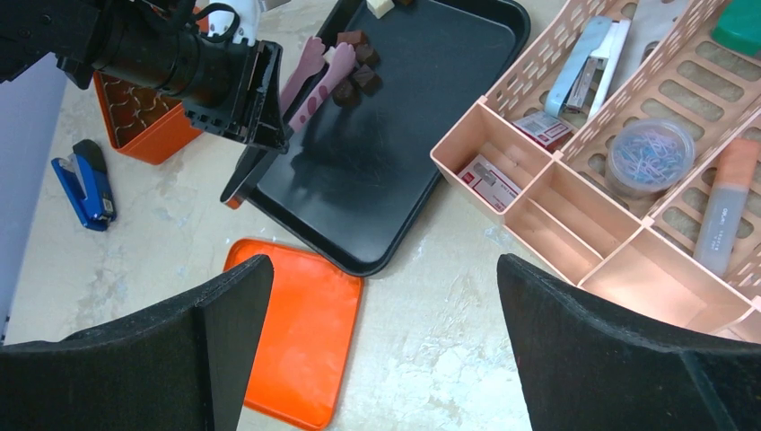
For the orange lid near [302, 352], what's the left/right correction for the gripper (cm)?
9.5 cm to the left
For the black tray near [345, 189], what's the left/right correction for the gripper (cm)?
4.9 cm to the left
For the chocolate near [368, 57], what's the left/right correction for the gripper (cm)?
2.2 cm to the left
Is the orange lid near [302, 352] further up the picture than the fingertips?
no
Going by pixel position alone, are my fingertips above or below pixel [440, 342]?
above
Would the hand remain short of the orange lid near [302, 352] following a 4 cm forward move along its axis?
yes
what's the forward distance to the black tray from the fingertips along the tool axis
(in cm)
about 23.8 cm
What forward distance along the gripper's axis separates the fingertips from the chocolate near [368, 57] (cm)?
about 37.0 cm
